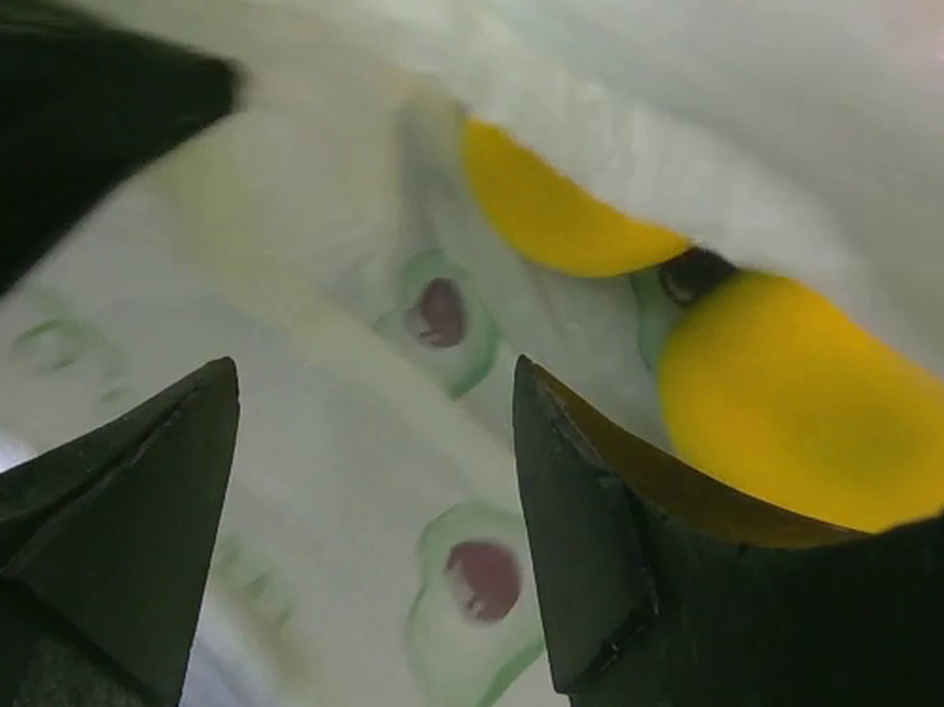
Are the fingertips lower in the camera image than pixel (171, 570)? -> No.
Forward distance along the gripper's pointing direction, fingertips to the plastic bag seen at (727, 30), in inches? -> 4.4 in.
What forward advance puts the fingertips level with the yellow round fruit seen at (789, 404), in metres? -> 0.006 m.
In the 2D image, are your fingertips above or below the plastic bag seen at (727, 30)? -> Below.
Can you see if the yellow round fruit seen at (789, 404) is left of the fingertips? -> No.
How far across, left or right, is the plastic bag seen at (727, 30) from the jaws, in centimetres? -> 9.9 cm right.
